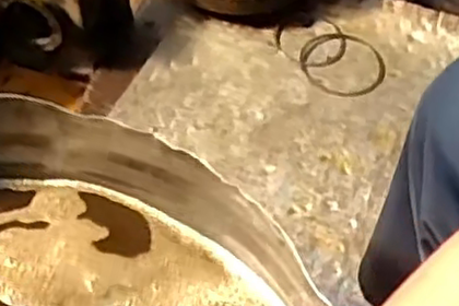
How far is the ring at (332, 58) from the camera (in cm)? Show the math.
Edge pixels: (299, 63), (385, 63)
Physical size ≈ 13.8 cm
Size in the image = 385 − 299 = 86 px
Focal length ≈ 750 px
Depth = focal length × physical size / size in the image = 750 × 13.8 / 86 = 120.3 cm
